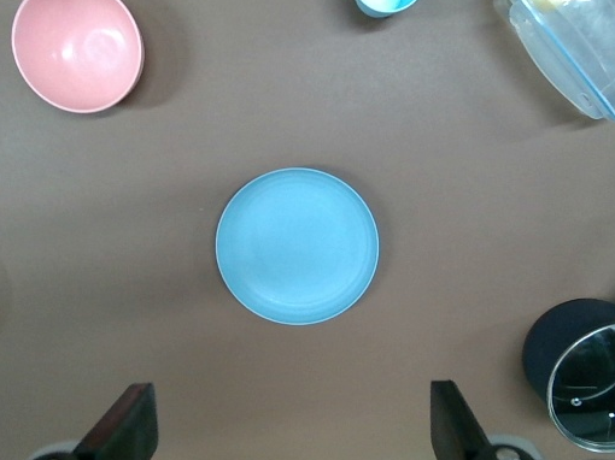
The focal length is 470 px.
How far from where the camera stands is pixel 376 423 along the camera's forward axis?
648mm

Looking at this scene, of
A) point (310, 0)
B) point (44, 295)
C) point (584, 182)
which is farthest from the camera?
point (44, 295)

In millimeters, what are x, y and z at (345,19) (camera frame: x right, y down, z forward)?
(44, -241, 525)

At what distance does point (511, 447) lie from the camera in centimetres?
10.6

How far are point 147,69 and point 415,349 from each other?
486mm

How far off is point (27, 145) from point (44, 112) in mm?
46

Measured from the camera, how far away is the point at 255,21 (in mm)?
530

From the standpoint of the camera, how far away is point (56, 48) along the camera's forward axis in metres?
0.529

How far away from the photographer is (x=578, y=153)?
0.550 m

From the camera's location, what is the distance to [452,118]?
0.547 meters

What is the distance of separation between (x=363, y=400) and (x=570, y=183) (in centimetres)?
39.1

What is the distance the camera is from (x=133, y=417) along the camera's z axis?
13.5 centimetres

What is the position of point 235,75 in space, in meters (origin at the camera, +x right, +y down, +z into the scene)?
(-0.084, -0.182, 0.545)

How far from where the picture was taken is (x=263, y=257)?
1.928 ft

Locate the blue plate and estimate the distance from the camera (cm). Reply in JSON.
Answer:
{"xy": [297, 246], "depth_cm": 58.6}

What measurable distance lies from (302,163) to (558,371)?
0.409m

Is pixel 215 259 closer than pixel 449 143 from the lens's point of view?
No

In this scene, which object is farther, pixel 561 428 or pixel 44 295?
pixel 44 295
